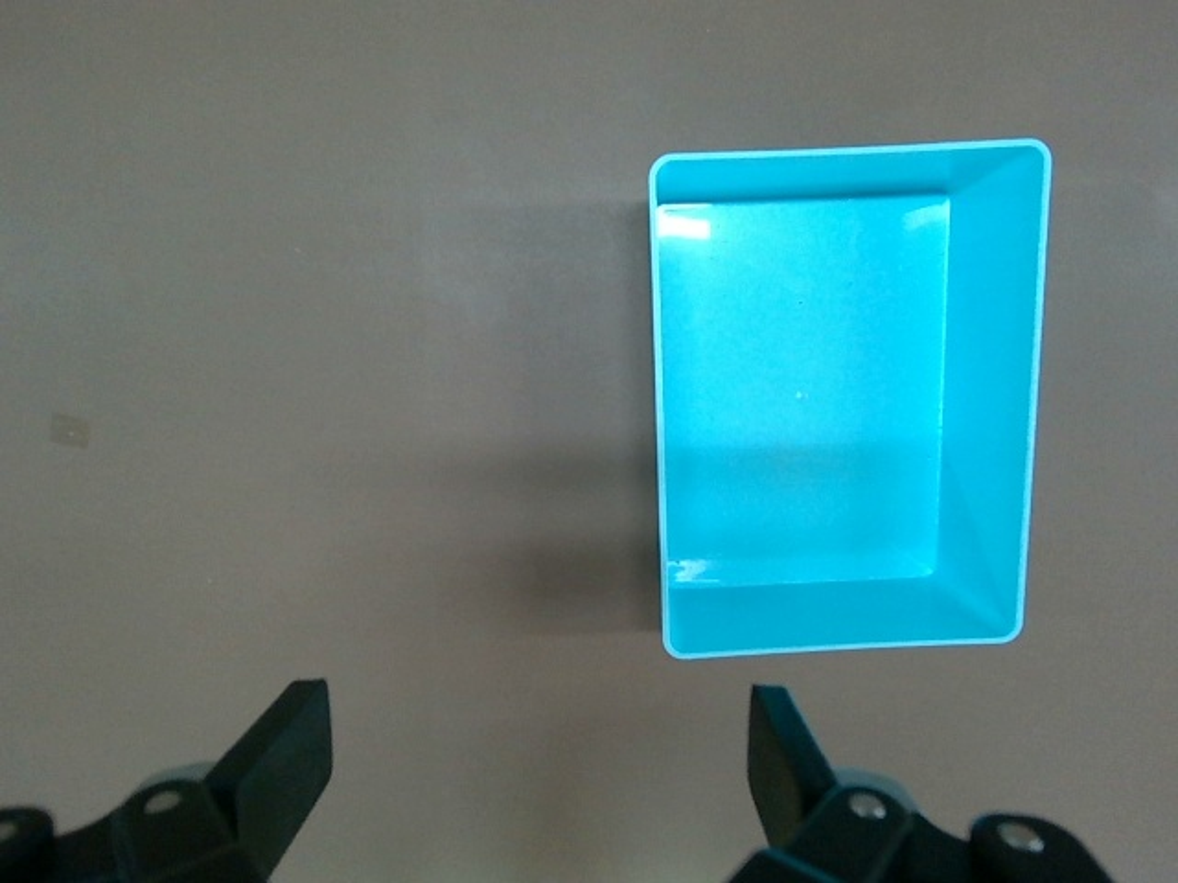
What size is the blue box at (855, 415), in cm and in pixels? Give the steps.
Actual size ≈ 32.1 cm
Endpoints: (848, 150), (863, 649)
Apparent size = √((863 - 848)² + (649 - 150)²) = 499 px
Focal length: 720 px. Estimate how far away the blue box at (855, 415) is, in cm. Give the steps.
Distance from the camera = focal length × actual size / apparent size = 720 × 32.1 / 499 = 46.3 cm
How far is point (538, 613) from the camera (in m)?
0.572
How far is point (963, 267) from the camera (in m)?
0.513
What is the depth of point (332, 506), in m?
0.557
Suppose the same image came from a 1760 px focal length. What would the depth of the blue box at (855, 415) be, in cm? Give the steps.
Distance from the camera = focal length × actual size / apparent size = 1760 × 32.1 / 499 = 113.2 cm
